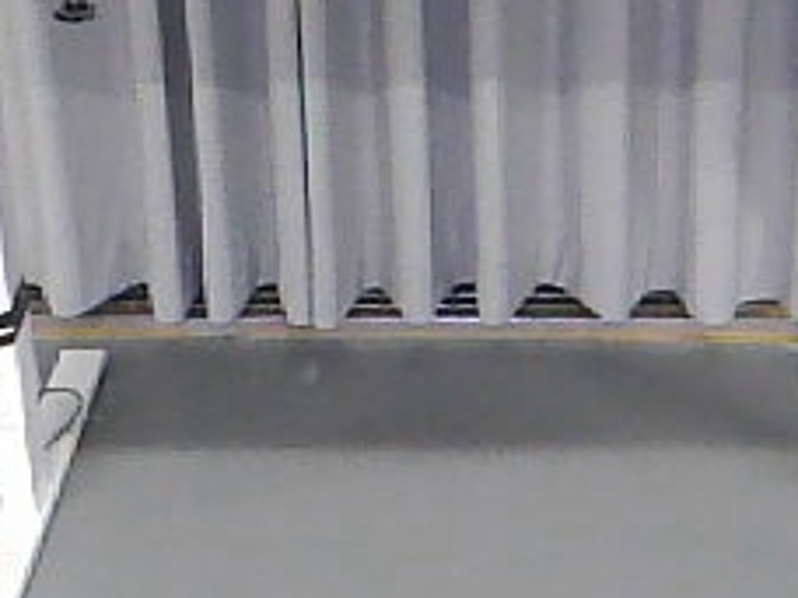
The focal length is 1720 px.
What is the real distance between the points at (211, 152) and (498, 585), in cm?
75.7
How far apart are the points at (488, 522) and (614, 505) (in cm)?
17.4
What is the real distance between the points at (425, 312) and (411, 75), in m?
0.362
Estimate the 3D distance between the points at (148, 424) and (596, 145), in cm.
70.1
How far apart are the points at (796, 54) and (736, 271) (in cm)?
32.6
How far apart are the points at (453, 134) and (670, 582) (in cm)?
71.0
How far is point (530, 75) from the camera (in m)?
2.334
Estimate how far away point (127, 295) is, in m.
2.499
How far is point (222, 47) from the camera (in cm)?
228.3
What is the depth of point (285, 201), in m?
2.372
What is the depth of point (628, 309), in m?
2.450
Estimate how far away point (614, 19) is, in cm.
224.0
